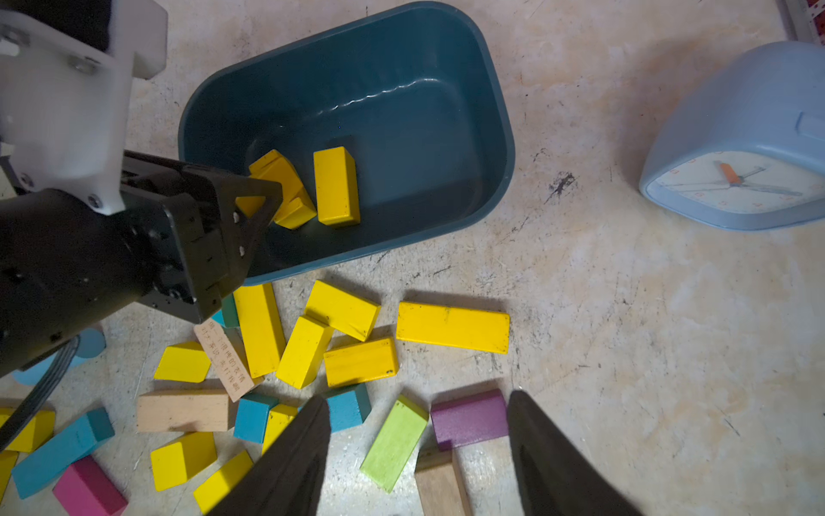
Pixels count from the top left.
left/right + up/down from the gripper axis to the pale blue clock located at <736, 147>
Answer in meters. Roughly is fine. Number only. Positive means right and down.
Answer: [0.18, -0.07]
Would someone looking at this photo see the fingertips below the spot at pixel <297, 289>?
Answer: yes
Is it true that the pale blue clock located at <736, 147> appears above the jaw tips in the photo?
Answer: yes
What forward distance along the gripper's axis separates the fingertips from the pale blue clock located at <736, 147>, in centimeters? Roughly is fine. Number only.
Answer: 11
